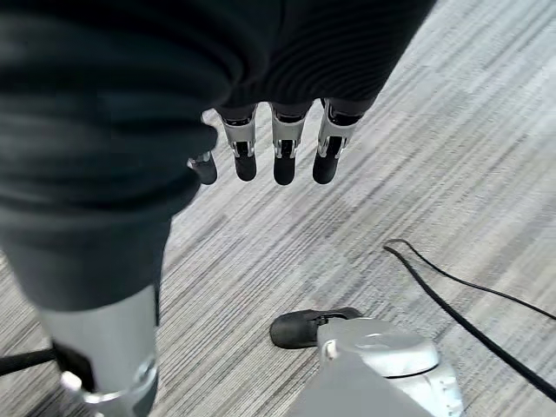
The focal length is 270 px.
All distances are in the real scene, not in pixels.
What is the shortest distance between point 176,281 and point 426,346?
0.488 meters

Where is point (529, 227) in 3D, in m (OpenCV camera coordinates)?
(0.528, 0.008, 0.539)

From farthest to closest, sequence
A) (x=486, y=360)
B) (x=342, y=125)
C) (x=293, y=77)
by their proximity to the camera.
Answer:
(x=486, y=360) → (x=342, y=125) → (x=293, y=77)

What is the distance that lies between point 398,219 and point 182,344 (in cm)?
51.8

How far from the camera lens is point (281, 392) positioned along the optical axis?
536mm

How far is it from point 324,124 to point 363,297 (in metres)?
0.472

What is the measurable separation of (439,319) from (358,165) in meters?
0.339

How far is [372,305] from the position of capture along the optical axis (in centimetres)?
53.5

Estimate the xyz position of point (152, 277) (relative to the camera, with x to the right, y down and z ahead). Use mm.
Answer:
(-28, 14, 70)

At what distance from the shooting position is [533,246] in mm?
531

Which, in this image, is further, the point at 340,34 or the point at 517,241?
the point at 517,241

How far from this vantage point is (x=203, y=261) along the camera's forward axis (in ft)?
1.986

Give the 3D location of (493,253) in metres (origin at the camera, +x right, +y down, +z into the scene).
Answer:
(0.450, 0.059, 0.536)

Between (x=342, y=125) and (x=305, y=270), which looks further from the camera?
(x=305, y=270)

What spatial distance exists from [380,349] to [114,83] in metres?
0.288

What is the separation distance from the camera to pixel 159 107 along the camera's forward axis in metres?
0.051

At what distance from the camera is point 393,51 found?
0.078 meters

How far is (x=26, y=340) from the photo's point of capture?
56.5cm

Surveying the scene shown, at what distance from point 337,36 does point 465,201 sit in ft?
2.051

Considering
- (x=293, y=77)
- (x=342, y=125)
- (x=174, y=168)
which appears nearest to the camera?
(x=174, y=168)

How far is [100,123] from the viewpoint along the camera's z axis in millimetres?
45

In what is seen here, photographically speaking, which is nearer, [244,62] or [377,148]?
[244,62]

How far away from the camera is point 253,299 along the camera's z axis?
575mm
